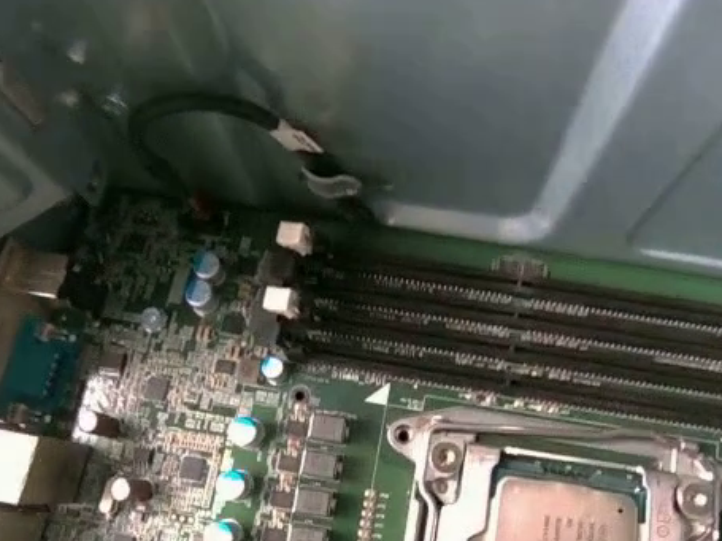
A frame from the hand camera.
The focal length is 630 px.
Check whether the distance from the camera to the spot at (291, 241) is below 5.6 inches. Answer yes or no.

No.

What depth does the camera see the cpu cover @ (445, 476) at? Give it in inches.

About 6.7 inches.

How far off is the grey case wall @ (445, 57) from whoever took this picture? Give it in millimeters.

The grey case wall @ (445, 57) sits about 131 millimeters away.

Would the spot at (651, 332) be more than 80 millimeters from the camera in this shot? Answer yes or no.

Yes.

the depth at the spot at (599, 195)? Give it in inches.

Estimated at 6.3 inches.

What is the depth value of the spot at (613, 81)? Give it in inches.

About 4.9 inches.

